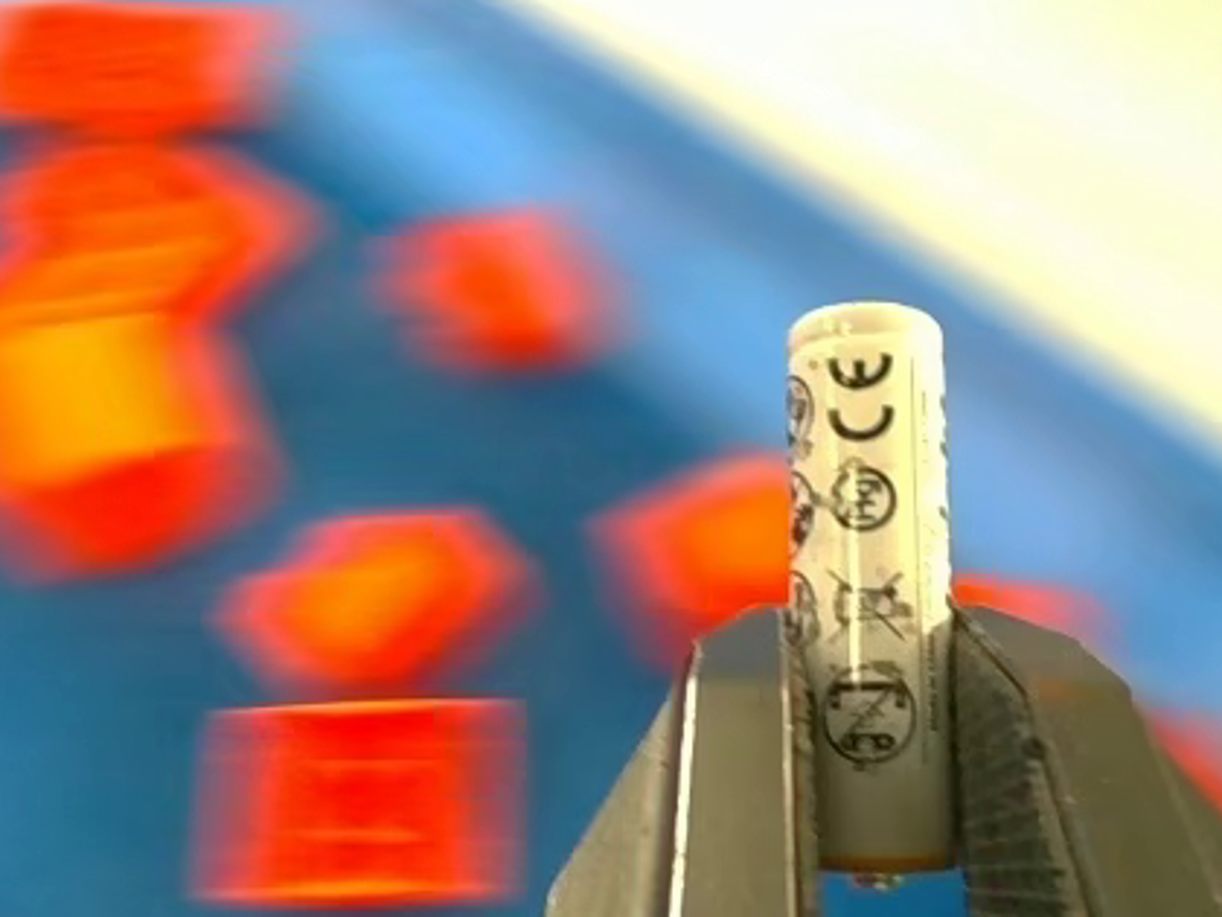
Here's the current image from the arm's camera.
Question: Could you tell me the width of the battery?
Answer: about 1.3 centimetres

Question: Estimate the physical length of the battery from the picture.
Answer: about 4.7 centimetres

Question: distance from camera to the battery?
Answer: about 9.2 centimetres

